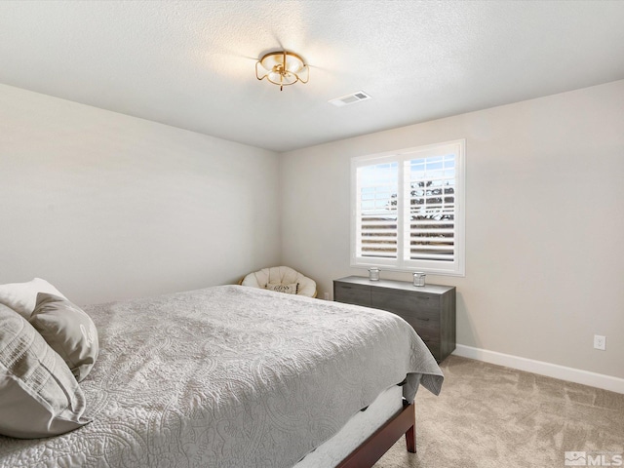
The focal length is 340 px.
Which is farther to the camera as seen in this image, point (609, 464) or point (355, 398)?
point (609, 464)

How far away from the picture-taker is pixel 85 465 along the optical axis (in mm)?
810

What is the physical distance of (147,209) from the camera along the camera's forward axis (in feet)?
12.0

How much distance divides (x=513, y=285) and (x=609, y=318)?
0.71m

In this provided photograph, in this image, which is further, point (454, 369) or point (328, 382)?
point (454, 369)

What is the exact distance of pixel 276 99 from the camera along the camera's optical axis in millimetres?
3041

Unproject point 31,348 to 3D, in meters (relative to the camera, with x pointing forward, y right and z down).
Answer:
(0.97, -0.81, 0.33)

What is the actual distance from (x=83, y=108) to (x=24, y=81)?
0.51m

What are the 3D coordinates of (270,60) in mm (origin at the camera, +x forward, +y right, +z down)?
(2270, -279, -1164)

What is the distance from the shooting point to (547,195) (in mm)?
2990

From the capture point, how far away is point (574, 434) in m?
2.12

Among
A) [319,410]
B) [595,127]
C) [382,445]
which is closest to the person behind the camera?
[319,410]

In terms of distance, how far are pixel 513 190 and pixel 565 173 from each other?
0.41 metres

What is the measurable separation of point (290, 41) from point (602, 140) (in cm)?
261

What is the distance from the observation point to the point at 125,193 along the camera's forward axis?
3.47 meters

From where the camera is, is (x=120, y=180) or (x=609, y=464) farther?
(x=120, y=180)

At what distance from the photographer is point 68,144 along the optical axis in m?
3.10

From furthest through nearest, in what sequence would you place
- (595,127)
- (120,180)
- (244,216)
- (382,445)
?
(244,216)
(120,180)
(595,127)
(382,445)

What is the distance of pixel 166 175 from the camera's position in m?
3.80

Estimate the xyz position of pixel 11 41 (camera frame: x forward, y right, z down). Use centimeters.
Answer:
(213, -190, -122)

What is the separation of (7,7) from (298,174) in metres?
3.43

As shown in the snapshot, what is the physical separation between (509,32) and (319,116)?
184 cm

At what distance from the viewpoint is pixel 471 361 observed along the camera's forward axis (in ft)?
11.0
